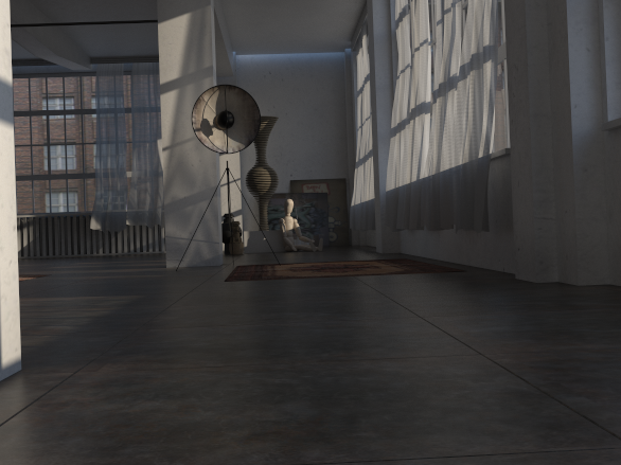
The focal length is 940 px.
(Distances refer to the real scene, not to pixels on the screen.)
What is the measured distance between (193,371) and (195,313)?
1826mm

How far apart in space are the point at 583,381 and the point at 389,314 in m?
1.81

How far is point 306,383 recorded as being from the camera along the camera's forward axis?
220cm

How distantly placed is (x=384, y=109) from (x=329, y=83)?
699cm

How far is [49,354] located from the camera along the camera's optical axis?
2975mm

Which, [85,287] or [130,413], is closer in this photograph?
[130,413]

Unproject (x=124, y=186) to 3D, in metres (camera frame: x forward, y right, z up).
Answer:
(18.74, -3.70, 0.91)

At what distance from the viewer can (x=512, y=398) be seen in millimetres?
1909

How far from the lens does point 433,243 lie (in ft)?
31.8

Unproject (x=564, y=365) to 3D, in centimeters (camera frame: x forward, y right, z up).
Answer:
(231, 63, -33)

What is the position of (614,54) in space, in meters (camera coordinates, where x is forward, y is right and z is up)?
(4.97, 1.62, 0.95)

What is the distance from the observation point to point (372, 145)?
520 inches

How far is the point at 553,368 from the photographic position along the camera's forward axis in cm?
228

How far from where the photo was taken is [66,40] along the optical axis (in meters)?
16.7

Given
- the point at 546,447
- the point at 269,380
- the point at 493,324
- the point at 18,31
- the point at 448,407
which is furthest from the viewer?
the point at 18,31

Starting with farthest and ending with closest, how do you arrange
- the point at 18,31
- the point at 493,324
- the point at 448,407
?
1. the point at 18,31
2. the point at 493,324
3. the point at 448,407

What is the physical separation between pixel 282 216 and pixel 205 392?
55.6 feet

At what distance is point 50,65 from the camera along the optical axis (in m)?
18.8

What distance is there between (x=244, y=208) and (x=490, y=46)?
13.1 meters

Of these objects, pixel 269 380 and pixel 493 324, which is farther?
pixel 493 324

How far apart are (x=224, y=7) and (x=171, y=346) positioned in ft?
41.6

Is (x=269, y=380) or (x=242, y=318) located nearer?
(x=269, y=380)

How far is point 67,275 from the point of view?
30.0 feet
